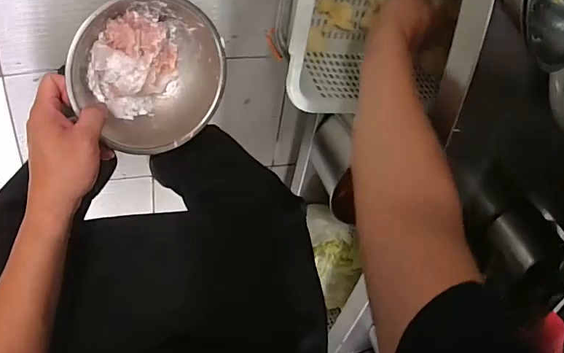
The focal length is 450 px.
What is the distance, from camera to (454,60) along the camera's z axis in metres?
0.444

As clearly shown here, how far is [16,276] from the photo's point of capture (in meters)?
0.324

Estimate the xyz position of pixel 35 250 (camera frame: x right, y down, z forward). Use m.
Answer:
(-0.203, 0.064, 0.330)

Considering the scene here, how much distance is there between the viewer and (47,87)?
35.8cm

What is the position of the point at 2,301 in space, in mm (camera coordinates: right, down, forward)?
(-232, 111, 317)

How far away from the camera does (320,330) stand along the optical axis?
0.541m

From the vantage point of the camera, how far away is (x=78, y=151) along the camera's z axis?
1.133 feet

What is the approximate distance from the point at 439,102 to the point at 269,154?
28.27 inches

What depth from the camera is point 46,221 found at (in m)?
0.335

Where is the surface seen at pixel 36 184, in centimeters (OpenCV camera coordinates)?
(-20.8, 0.7, 34.1)

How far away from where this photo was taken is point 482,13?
0.391 metres

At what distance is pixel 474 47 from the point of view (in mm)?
412

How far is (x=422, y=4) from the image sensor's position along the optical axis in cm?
54.3
